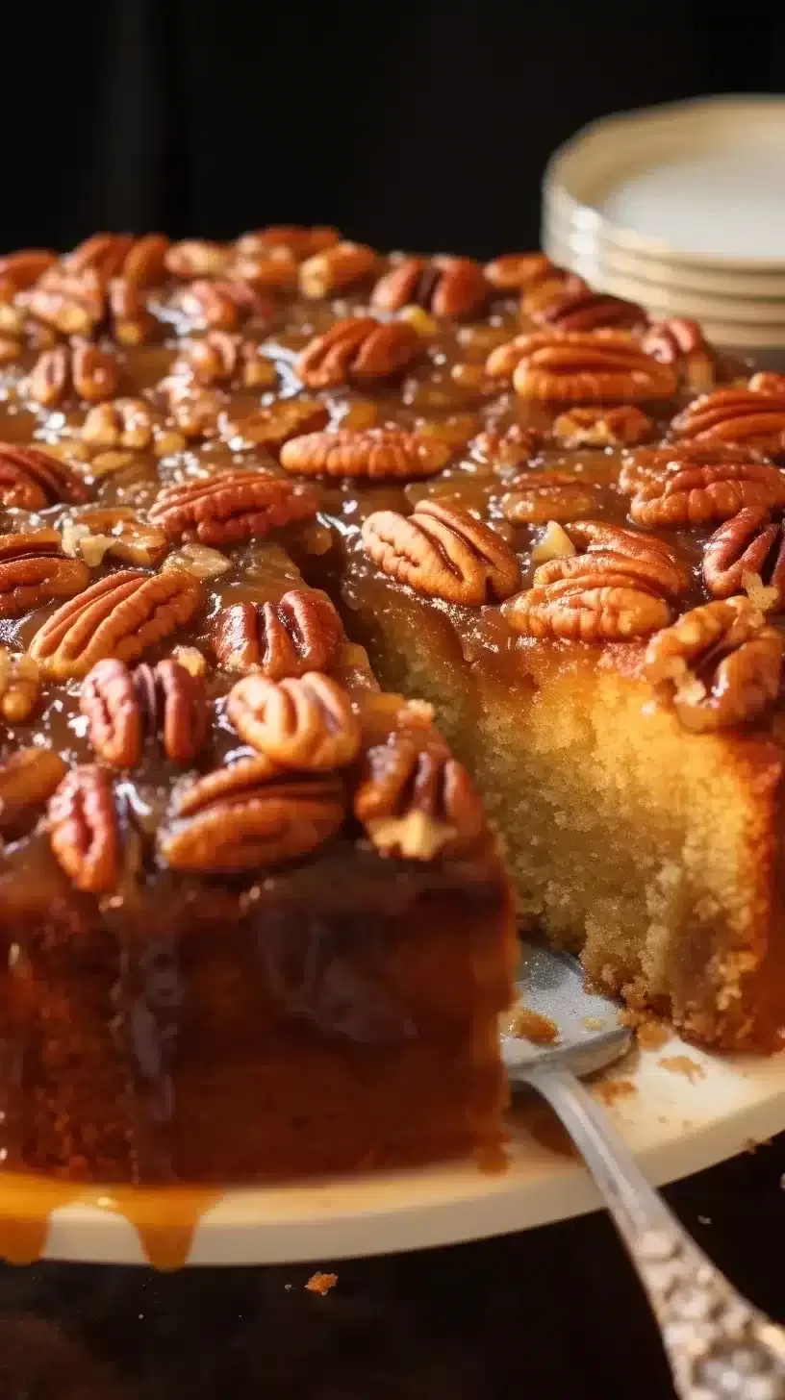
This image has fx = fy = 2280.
> How long is it, the pecan half at column 582, row 367 in centimeters? Tell me briefly.
Roughly 3 centimetres.
